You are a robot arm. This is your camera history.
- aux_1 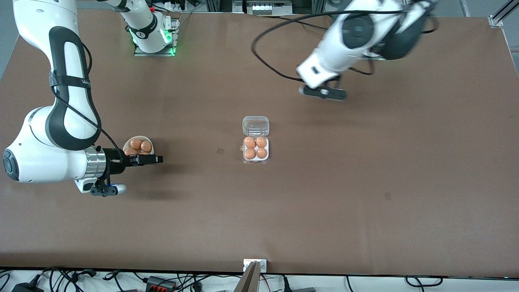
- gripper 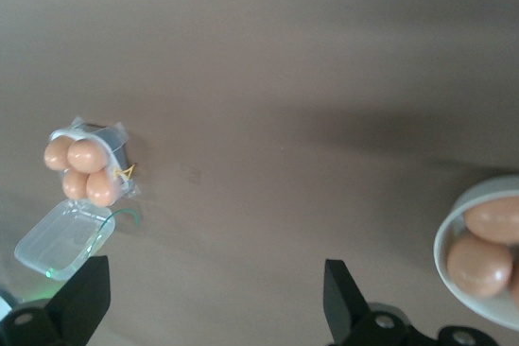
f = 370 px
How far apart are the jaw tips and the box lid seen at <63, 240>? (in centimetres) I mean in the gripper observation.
38.9
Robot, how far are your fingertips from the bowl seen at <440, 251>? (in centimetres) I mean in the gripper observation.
20.6
